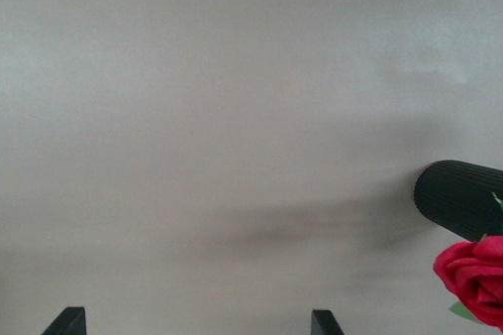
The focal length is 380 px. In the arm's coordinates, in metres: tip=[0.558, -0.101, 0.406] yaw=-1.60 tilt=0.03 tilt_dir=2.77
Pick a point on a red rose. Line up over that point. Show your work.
Red rose: at (491, 279)
Going straight down, the gripper lands at: (220, 178)
Error right in the picture: about 0.171 m
Error up in the picture: about -0.013 m
Picture right, in the arm's axes = (cos(yaw), sin(yaw)) = (cos(-1.60), sin(-1.60)) = (-0.029, -1.000)
Picture up, in the arm's axes = (-sin(yaw), cos(yaw)) = (1.000, -0.029)
Move = error right * picture right + error up * picture up = 0.171 * (-0.029, -1.000) + (-0.013) * (1.000, -0.029) = (-0.018, -0.171) m
Target = tip + move = (0.558, -0.101) + (-0.018, -0.171) = (0.540, -0.272) m
Distance to move = sqrt((-0.018)^2 + (-0.171)^2) = 0.172 m
Lined up already (within 0.02 m)? 0.172 >= 0.02, so no
